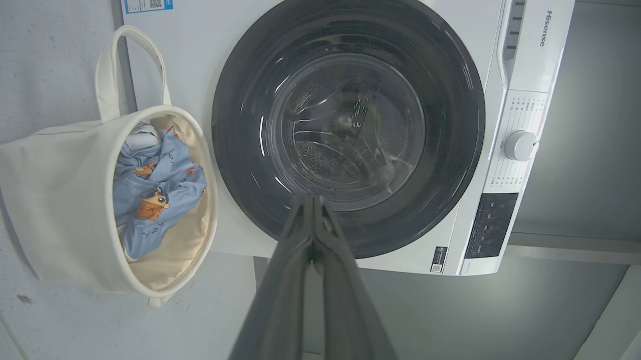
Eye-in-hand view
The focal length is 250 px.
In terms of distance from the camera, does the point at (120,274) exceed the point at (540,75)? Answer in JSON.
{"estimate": false}

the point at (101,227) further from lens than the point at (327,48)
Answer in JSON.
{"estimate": false}

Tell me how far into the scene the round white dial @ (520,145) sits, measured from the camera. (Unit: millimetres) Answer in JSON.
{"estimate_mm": 437}

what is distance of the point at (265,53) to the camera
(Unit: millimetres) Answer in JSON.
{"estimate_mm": 434}

